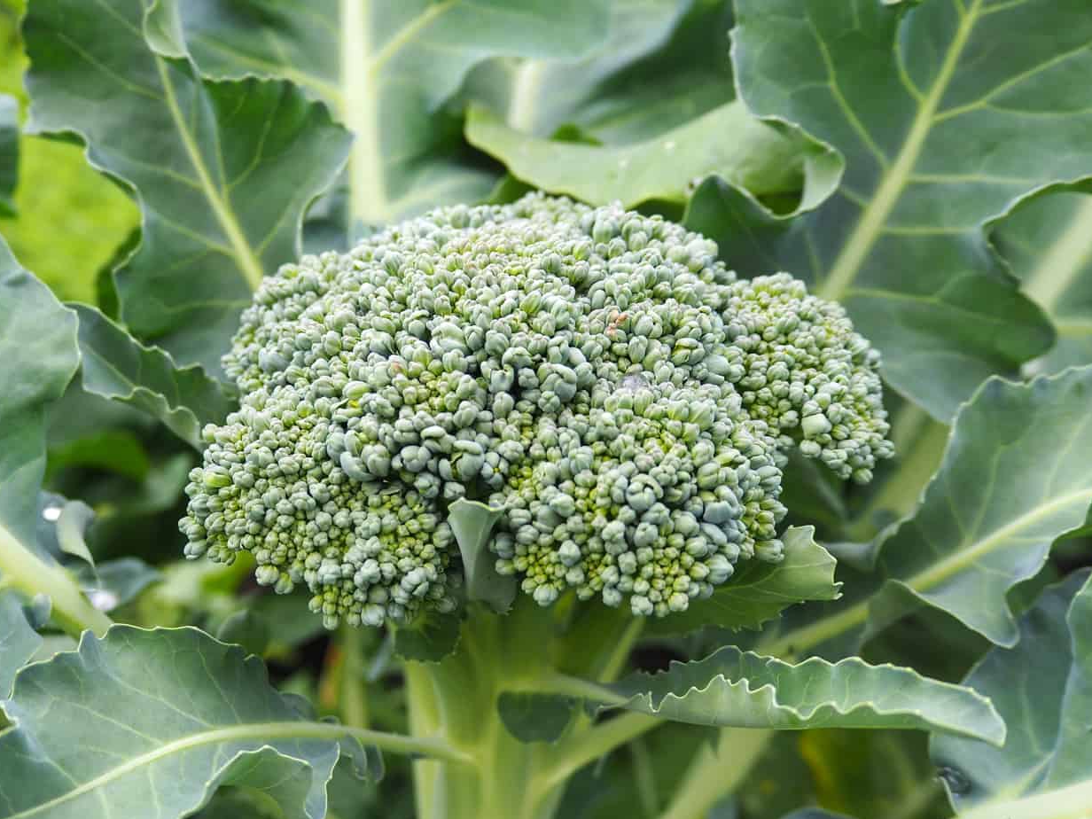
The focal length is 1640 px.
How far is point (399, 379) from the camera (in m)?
0.314
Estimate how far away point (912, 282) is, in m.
0.399
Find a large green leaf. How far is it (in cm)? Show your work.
Location: (785, 698)
Edge pixels: (504, 698), (990, 702)
Apparent span = √((990 − 504)² + (702 − 698)²) = 486 px
Actual span ≈ 8.6 cm
Depth = focal length × actual span / apparent span = 1640 × 8.6 / 486 = 29.0 cm
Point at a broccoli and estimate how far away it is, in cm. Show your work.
Location: (527, 409)
Edge pixels: (210, 444), (879, 381)
Apparent span = √((879 − 210)² + (444 − 381)²) = 672 px
Actual span ≈ 13.1 cm
Depth = focal length × actual span / apparent span = 1640 × 13.1 / 672 = 32.0 cm
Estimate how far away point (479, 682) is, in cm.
36.4
